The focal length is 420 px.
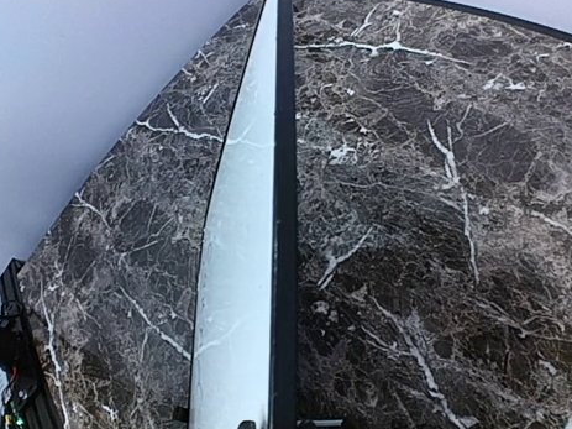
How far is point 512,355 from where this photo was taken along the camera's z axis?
10.30 inches

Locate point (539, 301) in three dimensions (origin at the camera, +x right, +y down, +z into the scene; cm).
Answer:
(18.7, 6.3, 26.9)

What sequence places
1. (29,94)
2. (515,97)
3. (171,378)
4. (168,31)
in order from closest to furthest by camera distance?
(515,97)
(171,378)
(29,94)
(168,31)

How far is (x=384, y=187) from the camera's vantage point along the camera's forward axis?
1.251ft

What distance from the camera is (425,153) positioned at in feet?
1.238

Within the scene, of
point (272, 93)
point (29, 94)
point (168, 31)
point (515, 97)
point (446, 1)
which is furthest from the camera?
point (168, 31)

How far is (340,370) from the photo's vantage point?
31.9cm

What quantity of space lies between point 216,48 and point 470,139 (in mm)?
460

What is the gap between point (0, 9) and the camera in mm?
489

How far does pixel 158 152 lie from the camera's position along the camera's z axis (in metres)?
0.589

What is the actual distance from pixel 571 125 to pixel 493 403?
247 millimetres

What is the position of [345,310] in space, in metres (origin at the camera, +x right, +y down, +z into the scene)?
(0.049, 0.080, 0.343)

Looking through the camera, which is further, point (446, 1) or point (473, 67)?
point (446, 1)

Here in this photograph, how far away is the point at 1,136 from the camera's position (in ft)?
1.887

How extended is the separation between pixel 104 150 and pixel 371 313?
580mm

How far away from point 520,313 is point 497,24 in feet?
1.072

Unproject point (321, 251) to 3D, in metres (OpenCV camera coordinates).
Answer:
(0.032, 0.033, 0.382)

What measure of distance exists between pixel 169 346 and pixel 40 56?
1.635ft

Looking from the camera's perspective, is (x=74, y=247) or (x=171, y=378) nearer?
(x=171, y=378)

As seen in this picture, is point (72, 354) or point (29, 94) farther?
point (29, 94)

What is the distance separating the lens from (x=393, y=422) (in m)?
0.279

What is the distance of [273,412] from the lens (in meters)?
0.082

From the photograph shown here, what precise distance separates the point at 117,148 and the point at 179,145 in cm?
15.6
